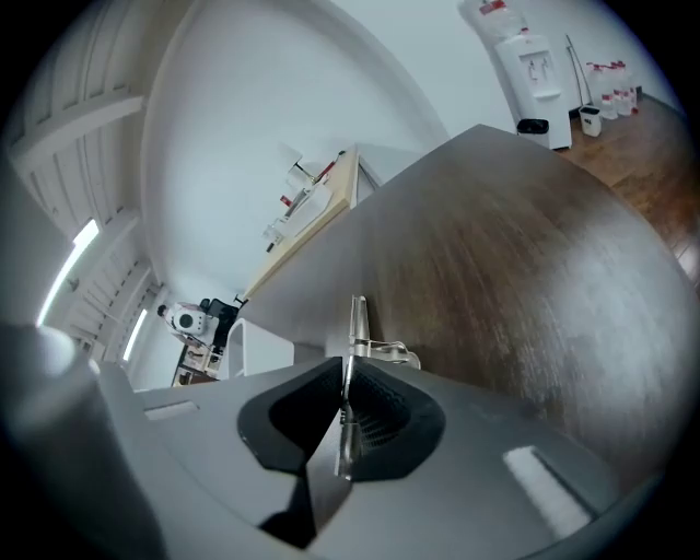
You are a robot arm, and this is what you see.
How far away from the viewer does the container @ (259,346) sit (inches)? 7.9 in
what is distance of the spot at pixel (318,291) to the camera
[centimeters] 27.9 cm
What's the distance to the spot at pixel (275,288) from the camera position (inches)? 19.5 in
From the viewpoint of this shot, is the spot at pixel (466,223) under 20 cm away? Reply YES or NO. YES
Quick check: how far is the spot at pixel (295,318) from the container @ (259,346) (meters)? 0.094 m
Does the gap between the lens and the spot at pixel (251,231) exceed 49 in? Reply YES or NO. YES
